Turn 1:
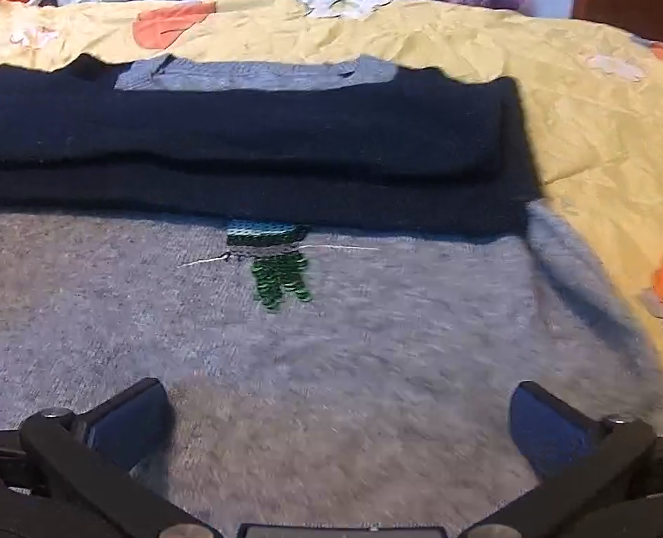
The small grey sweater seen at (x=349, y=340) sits 16.0 cm from the camera.
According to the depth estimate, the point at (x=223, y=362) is 15.3 cm from the camera.
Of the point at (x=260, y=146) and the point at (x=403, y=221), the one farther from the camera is the point at (x=260, y=146).
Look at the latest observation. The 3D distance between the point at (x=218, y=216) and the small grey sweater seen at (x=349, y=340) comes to 8.6 cm.
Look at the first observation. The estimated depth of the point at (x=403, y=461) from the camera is 12.6 cm.
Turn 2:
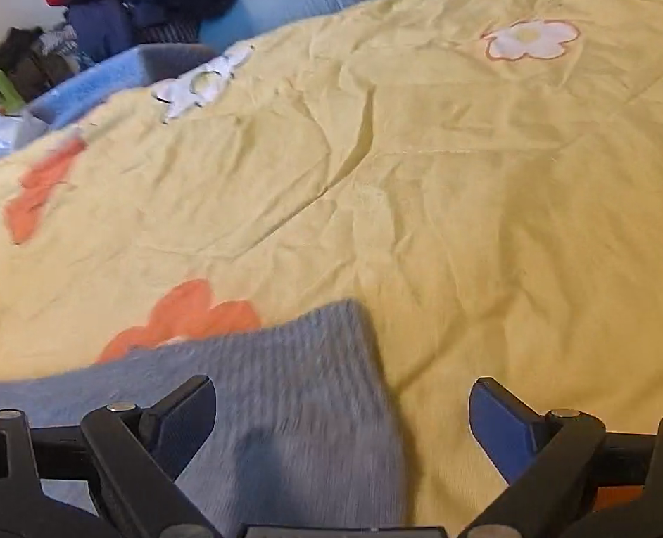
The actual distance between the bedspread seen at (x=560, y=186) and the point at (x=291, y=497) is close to 15.7 cm.
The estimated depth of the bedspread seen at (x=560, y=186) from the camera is 19.9 cm.
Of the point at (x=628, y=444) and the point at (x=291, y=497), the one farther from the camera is the point at (x=291, y=497).
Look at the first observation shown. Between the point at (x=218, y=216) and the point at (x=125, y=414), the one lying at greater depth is the point at (x=218, y=216).
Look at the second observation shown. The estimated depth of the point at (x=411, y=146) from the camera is 25.9 cm.
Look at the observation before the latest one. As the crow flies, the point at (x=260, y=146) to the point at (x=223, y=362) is 12.1 cm.
